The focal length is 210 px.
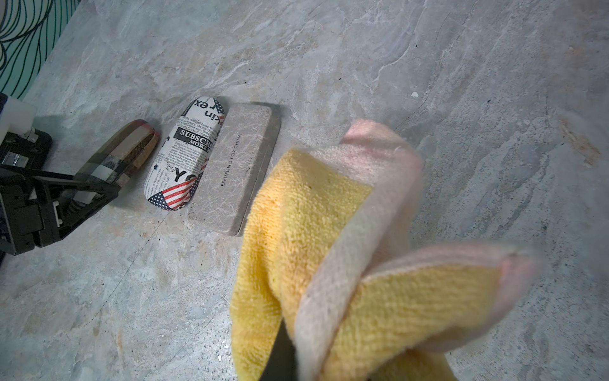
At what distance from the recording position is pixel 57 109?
426 mm

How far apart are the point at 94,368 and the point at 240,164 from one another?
0.977 feet

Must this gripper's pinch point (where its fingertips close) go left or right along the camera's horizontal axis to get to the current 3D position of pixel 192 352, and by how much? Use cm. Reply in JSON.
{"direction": "left", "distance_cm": 13.9}

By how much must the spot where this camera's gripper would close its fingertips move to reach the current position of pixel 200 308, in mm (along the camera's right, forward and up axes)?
(-136, 162, -83)

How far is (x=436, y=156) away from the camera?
25.8cm

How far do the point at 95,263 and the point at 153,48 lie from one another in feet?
1.23

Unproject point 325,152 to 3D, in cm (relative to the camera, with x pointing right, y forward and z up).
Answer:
(0.8, 10.9, 1.7)

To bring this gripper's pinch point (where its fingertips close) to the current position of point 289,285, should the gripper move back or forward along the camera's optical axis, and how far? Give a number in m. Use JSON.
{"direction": "back", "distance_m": 0.021}

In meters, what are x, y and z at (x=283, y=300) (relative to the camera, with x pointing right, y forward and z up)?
(-0.009, 0.073, -0.035)

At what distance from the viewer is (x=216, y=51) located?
384 mm

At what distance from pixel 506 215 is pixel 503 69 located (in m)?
0.18

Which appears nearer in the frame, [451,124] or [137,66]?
[451,124]

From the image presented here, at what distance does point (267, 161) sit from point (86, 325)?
313 millimetres

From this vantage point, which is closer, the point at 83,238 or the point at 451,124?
the point at 451,124

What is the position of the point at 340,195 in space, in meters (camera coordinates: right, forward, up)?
(0.013, 0.088, -0.003)

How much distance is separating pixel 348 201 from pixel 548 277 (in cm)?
25.9

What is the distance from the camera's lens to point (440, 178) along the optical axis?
0.25m

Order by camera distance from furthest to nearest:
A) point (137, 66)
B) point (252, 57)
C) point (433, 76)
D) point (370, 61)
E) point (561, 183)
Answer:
point (137, 66) > point (252, 57) > point (370, 61) > point (433, 76) > point (561, 183)

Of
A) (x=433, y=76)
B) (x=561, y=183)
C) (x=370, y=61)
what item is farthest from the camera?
(x=370, y=61)

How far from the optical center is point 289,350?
2.41 inches

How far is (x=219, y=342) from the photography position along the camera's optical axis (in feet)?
0.79

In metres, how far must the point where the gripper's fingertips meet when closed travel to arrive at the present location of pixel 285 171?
0.06

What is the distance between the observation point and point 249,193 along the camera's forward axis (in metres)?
0.27

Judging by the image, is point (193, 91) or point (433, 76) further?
point (193, 91)

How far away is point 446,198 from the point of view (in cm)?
24.3

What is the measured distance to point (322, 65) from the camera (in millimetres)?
329

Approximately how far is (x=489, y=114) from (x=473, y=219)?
0.415 feet
